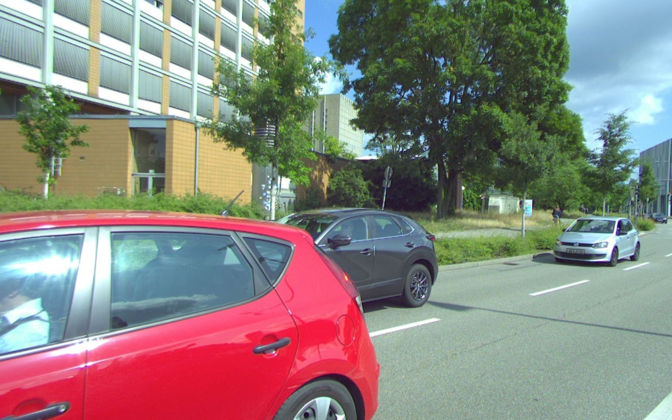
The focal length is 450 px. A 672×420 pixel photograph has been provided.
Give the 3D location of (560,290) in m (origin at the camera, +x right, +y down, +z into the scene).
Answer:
(4.39, 1.50, 8.90)

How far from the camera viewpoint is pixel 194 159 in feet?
73.5

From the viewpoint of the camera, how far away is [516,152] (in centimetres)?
1670

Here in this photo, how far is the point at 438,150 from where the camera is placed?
27.7 m

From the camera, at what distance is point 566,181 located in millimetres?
58425

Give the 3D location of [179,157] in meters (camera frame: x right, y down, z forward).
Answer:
(-7.43, -2.41, 21.49)

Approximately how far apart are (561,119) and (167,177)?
76.5 feet

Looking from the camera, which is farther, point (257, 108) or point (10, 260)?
point (257, 108)

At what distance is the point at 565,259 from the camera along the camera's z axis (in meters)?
14.4

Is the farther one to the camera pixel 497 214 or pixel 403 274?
pixel 497 214

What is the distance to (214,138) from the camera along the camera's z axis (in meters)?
8.56

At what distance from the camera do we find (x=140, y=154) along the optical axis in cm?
2257

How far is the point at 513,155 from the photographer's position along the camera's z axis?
54.7ft

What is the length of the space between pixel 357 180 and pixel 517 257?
22.0 meters

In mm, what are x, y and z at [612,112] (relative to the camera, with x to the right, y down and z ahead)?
(15452, -5241, 25447)

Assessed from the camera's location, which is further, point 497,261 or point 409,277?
point 497,261

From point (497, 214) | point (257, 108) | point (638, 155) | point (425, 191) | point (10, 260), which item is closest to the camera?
point (10, 260)

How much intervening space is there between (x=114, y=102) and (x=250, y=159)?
92.4 feet

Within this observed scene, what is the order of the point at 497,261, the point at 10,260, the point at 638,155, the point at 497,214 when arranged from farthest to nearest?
the point at 497,214, the point at 638,155, the point at 497,261, the point at 10,260

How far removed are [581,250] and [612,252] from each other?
2.52 feet

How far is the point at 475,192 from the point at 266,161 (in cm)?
6002

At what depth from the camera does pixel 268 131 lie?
981 cm

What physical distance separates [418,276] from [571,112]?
1088 inches
